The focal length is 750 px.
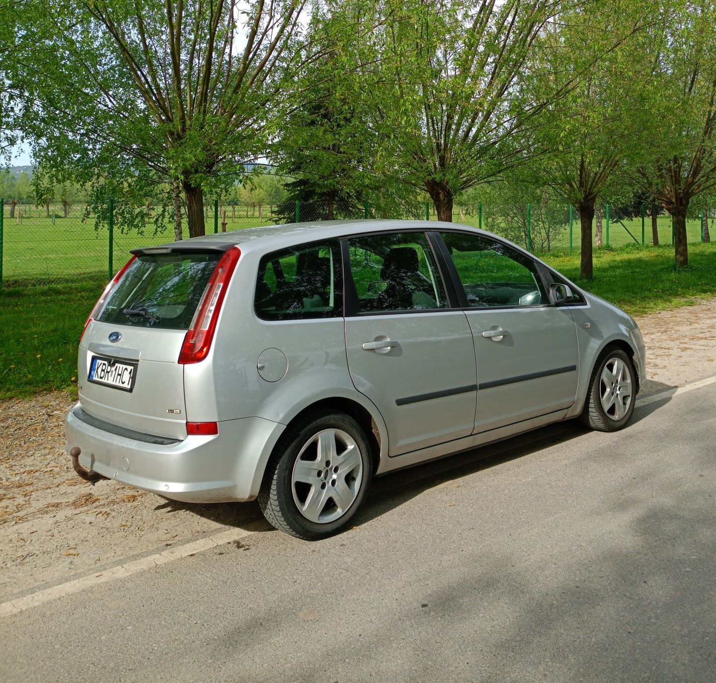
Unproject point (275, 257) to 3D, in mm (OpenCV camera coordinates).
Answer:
(-449, -460, 4090)

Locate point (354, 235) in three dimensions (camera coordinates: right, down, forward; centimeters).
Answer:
(-2, -64, 452)

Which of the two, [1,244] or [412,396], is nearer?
[412,396]

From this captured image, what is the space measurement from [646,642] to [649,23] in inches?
531

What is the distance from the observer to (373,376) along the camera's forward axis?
4.29m

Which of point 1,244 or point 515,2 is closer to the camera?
point 515,2

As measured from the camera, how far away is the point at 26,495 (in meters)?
4.88

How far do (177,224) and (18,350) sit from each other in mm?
7918

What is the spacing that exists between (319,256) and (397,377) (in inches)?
33.0

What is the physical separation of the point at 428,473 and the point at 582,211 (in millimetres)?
15008

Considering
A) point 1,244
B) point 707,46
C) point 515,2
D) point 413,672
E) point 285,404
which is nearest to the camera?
point 413,672

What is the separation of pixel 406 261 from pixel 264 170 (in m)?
6.77

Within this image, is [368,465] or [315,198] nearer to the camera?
[368,465]

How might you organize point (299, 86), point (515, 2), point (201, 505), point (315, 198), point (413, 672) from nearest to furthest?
point (413, 672) < point (201, 505) < point (299, 86) < point (515, 2) < point (315, 198)

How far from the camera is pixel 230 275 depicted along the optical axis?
3891mm

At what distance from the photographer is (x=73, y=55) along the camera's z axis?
33.5 ft

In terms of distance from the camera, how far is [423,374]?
453cm

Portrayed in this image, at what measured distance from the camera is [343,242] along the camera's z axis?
4.43 meters

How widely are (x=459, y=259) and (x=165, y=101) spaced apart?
7118 millimetres

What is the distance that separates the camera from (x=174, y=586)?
360 cm

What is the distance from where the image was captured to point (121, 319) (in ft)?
13.9

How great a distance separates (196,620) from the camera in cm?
327

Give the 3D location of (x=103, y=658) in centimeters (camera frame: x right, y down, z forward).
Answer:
(-102, 127, 299)
